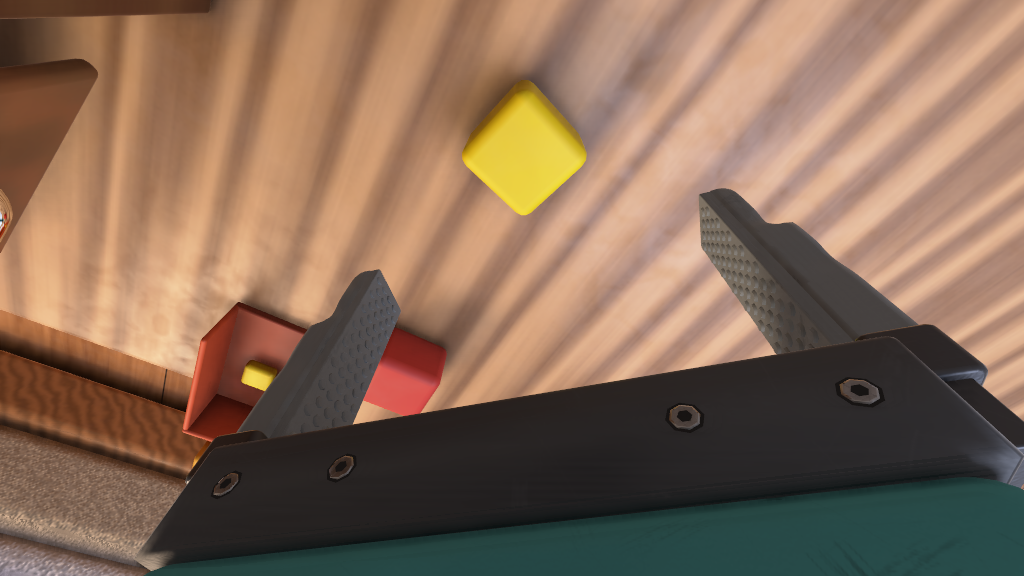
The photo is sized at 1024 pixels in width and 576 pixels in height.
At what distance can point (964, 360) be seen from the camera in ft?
0.212

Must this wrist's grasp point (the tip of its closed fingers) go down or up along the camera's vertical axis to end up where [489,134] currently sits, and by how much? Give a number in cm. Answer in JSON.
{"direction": "up", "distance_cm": 8.0}

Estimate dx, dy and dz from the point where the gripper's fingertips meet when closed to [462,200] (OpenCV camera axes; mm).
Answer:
(-46, -57, 179)

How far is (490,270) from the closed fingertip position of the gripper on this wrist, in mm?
214

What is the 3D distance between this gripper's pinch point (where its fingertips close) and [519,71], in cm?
18.3

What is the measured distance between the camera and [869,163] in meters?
0.306

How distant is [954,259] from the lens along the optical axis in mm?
344

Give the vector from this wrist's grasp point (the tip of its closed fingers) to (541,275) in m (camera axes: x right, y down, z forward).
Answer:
(0.017, 0.000, 0.214)

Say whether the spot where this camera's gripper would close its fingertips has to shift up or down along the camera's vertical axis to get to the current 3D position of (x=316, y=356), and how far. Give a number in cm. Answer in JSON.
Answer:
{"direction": "down", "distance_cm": 2.9}

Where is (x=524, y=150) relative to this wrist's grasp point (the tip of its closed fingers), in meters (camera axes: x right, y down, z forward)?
(-0.001, -0.072, 0.107)

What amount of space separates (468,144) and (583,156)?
0.232 feet

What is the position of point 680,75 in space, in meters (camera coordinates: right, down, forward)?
(0.109, -0.138, 0.279)

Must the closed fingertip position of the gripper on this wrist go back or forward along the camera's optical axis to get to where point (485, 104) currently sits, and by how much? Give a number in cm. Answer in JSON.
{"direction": "forward", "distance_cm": 14.1}

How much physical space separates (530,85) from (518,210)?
75mm

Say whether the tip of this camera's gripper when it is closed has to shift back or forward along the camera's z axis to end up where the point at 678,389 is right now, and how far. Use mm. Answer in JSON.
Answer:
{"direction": "back", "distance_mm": 92}

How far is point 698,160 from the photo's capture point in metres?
0.308

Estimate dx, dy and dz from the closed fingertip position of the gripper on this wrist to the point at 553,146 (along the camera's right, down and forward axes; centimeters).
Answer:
(1.7, -7.4, 10.5)

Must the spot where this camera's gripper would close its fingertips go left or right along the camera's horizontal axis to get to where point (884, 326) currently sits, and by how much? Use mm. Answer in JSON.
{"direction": "right", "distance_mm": 56}

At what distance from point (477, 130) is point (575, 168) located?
0.067 metres

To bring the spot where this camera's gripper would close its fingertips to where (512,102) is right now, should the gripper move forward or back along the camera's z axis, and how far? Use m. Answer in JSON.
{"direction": "forward", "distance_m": 0.095}
